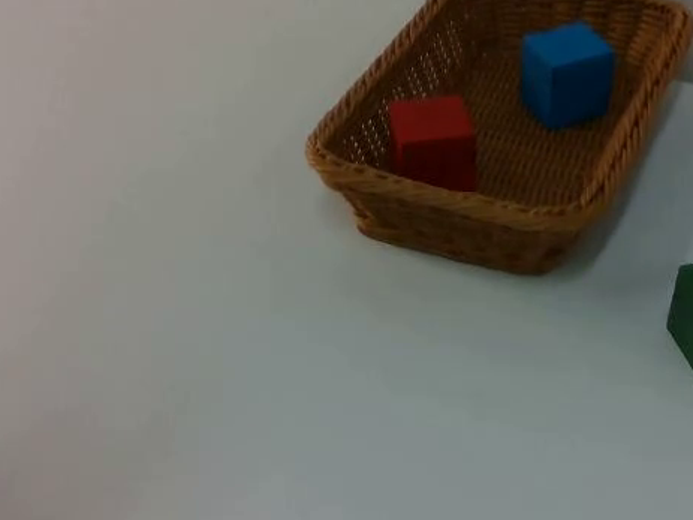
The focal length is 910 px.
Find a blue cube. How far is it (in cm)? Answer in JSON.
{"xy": [566, 59], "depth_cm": 63.9}
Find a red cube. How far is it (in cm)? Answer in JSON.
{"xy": [433, 131], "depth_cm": 58.4}
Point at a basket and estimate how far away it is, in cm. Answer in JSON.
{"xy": [547, 182], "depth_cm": 63.1}
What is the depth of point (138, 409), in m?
0.516
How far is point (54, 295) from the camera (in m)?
0.580
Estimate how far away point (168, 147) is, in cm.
68.6
